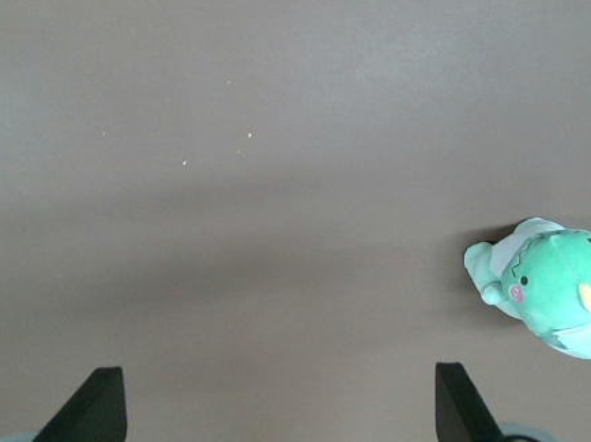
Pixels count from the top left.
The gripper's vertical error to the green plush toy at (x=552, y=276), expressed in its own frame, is 2.0 inches down.
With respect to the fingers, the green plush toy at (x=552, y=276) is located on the right.
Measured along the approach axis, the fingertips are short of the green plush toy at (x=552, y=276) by 10.6 inches.
